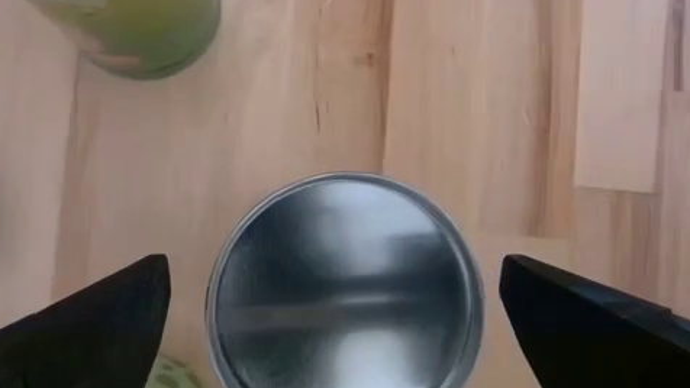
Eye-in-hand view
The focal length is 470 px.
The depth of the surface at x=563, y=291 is 9 cm.
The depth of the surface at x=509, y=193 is 23 cm.
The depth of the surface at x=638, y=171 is 24 cm.
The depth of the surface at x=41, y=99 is 19 cm.
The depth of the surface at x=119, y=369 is 8 cm.
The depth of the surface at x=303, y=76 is 21 cm.
